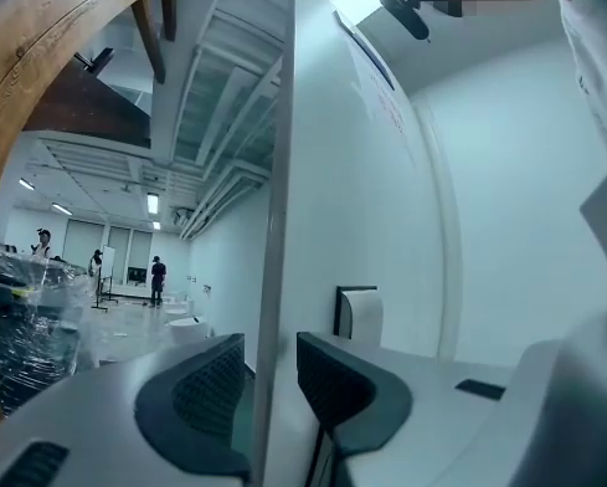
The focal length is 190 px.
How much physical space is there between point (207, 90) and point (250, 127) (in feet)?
1.61

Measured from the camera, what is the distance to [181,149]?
1.76 metres

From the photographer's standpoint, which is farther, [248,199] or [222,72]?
[248,199]

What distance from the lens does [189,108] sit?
4.261ft

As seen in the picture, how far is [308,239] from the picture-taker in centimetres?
13.1

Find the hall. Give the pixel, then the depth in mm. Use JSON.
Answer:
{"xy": [158, 278], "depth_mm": 3431}

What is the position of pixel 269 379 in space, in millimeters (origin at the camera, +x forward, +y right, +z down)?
(100, -18, 85)

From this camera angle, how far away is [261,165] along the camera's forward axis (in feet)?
6.77

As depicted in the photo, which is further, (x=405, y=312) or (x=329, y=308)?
(x=405, y=312)

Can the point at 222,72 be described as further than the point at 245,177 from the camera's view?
No

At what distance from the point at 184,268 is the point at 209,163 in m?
2.99

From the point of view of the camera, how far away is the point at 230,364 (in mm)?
86

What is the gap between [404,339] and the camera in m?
0.27

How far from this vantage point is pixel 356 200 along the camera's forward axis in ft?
0.61

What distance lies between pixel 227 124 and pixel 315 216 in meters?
1.73

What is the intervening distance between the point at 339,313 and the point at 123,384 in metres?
0.14

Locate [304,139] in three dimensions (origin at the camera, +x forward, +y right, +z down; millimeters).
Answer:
(138, 3, -82)

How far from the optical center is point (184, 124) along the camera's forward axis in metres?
1.47
